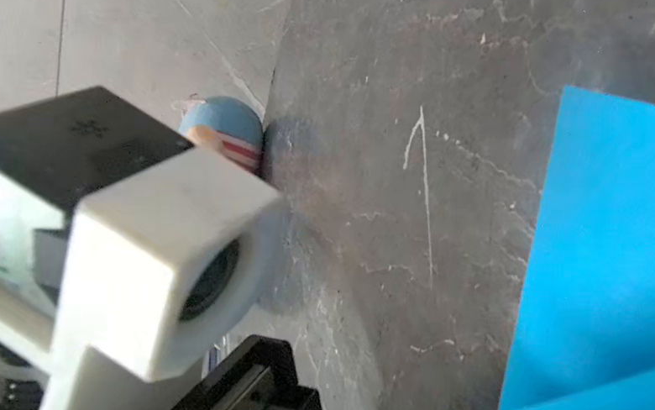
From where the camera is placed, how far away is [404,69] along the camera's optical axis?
0.808 ft

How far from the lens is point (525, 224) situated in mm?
146

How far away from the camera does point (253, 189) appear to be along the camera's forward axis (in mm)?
118

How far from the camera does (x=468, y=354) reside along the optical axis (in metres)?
0.165

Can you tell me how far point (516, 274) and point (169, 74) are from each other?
0.547 metres

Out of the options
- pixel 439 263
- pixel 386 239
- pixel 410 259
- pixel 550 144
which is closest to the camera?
pixel 550 144

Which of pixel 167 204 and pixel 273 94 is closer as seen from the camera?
pixel 167 204

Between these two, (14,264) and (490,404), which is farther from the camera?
(490,404)

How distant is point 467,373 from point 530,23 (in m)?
0.099

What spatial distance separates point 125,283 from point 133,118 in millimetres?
33

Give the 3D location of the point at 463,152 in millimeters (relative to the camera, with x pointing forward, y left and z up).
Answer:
(186, -46, 16)

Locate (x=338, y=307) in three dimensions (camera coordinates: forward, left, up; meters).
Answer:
(0.289, -0.008, -0.048)

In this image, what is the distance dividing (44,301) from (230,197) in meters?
0.035

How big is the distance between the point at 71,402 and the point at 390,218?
0.467ft

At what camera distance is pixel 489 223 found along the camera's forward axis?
0.538 ft

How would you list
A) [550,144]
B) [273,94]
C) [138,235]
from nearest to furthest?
[138,235] < [550,144] < [273,94]

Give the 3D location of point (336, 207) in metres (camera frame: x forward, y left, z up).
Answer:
(0.315, -0.008, -0.002)

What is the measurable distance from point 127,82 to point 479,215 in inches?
20.94

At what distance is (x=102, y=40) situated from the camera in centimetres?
61.5

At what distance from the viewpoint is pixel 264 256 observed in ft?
0.408

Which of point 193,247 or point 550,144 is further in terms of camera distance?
point 550,144

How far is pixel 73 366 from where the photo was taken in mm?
116

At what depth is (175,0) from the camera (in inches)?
23.81
